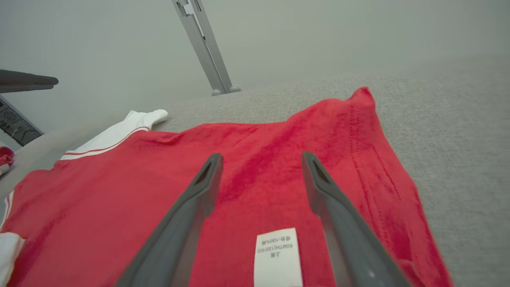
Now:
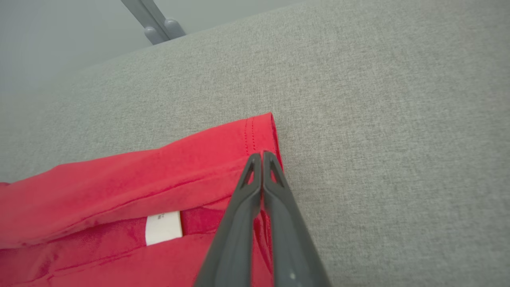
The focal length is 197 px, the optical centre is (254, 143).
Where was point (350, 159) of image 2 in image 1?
[449, 160]
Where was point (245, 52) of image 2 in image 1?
[325, 92]
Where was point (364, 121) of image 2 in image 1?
[451, 134]
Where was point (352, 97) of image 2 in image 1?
[433, 119]
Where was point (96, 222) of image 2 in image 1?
hidden
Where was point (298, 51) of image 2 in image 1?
[373, 91]
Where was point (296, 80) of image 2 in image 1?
[377, 108]
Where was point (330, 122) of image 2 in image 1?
[419, 134]
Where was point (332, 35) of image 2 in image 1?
[400, 83]
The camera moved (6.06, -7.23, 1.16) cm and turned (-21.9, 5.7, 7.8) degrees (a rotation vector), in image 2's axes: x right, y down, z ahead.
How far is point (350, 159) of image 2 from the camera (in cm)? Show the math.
Match in image 1: (449, 160)
Lens distortion: too large to triangulate
Depth by eye ~ 13.3 cm
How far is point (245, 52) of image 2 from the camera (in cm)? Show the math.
Match in image 1: (325, 92)
Lens distortion: small
Corrected for the turn = (325, 92) rotated by (21.9, -5.7, -7.8) degrees = (301, -9)
Parallax in y = -9 - 52 = -61 px
Pixels from centre = -9 - 143 = -152 px
Depth = (focal length * move down - pixels from centre * move ahead) / parallax = (197 * (-7.23) - (-152) * 1.16) / (-61) = (-1424.31 - (-176.32)) / (-61) = -1247.99 / (-61) = 20.5 cm
